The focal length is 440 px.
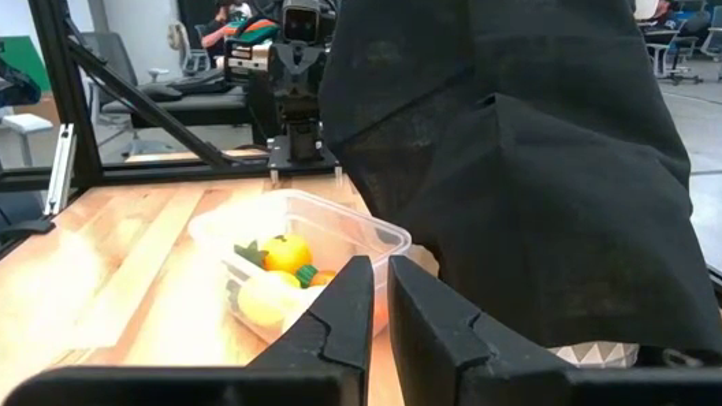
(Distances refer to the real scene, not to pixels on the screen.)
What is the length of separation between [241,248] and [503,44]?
0.925 ft

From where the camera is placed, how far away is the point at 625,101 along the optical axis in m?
0.29

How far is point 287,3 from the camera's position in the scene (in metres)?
0.55

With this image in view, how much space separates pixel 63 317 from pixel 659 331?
0.48 metres

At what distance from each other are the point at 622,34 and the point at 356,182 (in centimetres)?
26.8

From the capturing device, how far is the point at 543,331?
0.867 ft

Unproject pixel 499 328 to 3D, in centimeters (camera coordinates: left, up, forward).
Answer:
(-2.2, -2.0, 7.0)

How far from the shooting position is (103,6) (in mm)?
3908

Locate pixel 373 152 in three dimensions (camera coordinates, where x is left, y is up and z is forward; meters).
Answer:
(-0.012, 0.049, 0.429)

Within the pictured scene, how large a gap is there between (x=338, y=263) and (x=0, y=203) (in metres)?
0.64

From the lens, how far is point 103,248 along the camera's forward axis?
1.755 feet

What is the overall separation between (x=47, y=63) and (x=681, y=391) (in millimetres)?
811

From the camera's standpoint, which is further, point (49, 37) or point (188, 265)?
point (49, 37)

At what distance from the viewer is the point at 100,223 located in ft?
1.96

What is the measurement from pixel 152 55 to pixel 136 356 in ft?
14.55

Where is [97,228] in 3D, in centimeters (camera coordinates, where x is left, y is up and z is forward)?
(35.6, -3.5, 58.4)

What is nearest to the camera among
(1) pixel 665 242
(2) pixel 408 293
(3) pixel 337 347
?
(3) pixel 337 347

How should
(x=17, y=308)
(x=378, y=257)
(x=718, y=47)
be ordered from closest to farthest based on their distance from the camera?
(x=378, y=257)
(x=17, y=308)
(x=718, y=47)

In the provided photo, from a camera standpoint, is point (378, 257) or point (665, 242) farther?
point (378, 257)

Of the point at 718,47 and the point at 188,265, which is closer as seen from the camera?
the point at 188,265

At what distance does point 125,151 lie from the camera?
2.756ft

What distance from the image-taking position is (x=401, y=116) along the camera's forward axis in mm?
390

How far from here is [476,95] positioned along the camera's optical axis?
1.064 ft
